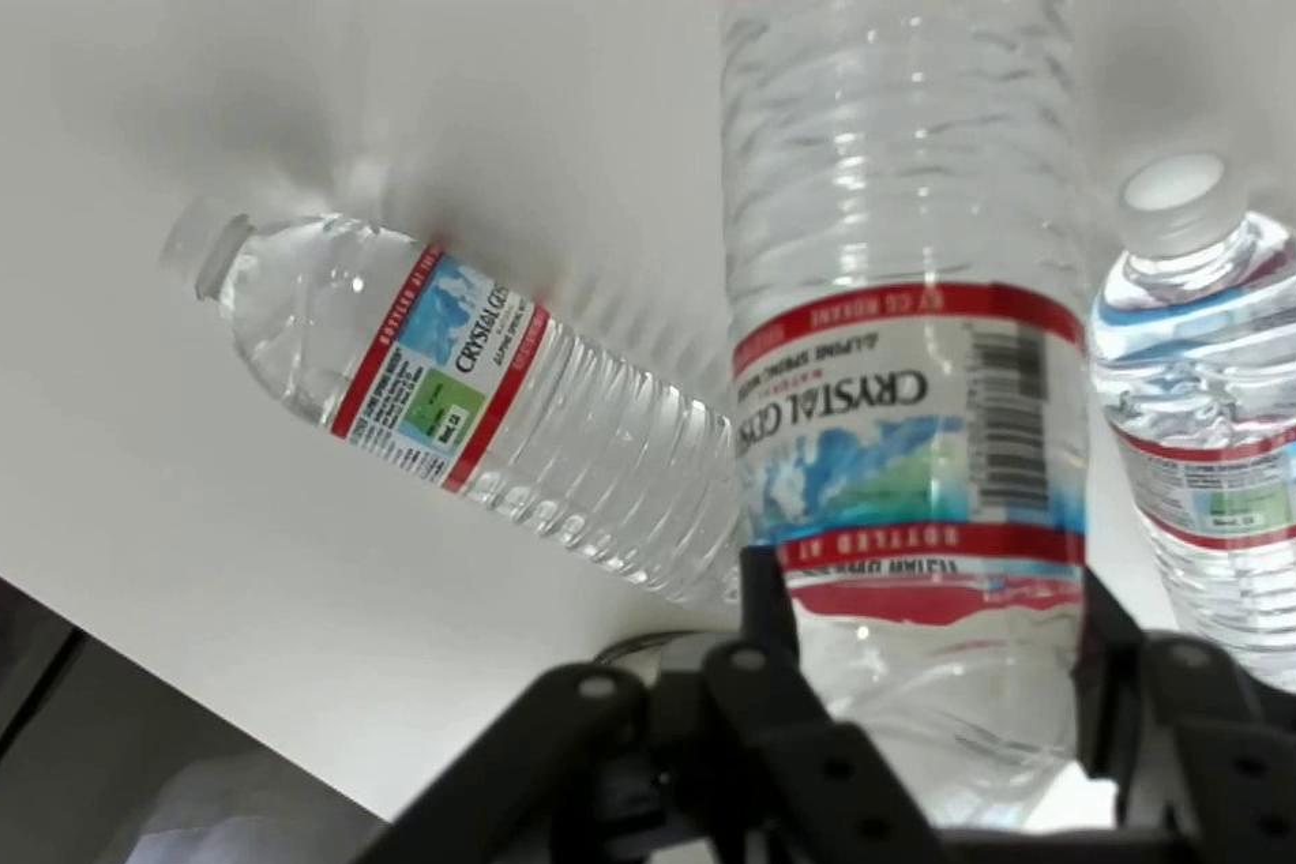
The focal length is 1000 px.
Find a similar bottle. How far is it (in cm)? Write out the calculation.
Position in the image: (408, 356)
Edges: (422, 479), (515, 294)
Size in the image = √((515 − 422)² + (479 − 294)²) = 207 px
Actual size ≈ 6.2 cm
Depth = focal length × actual size / size in the image = 1000 × 6.2 / 207 = 30.0 cm
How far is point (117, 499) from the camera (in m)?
0.431
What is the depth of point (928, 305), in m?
0.155
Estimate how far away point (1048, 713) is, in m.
0.149
